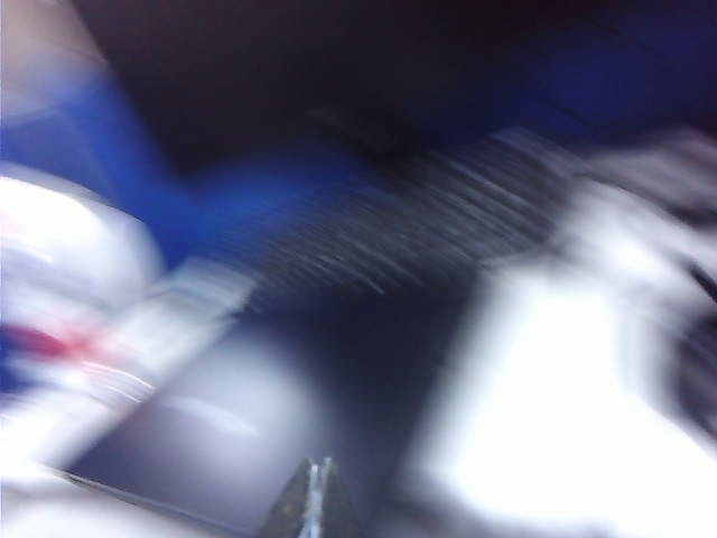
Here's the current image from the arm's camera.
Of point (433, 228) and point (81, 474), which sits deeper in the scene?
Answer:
point (433, 228)
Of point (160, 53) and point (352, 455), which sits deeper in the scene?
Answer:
point (160, 53)
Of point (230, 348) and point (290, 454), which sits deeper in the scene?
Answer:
point (230, 348)
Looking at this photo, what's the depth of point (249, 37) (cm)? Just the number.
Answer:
53.2
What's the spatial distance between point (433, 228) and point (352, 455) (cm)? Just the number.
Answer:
27.8
